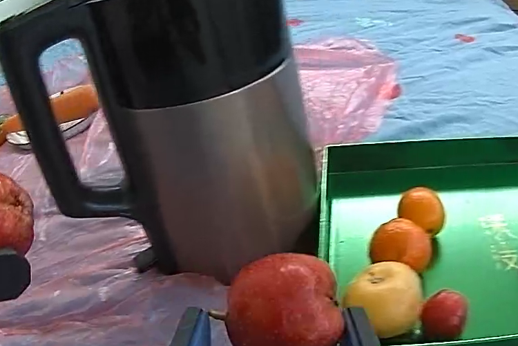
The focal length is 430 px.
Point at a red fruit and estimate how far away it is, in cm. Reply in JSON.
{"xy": [284, 322], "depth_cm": 10.5}
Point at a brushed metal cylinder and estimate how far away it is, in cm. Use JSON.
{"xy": [230, 169], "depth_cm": 26.7}
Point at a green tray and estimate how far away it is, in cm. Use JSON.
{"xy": [502, 188], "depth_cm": 35.4}
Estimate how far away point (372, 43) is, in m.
0.696
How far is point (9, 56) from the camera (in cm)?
20.4
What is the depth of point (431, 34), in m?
0.726
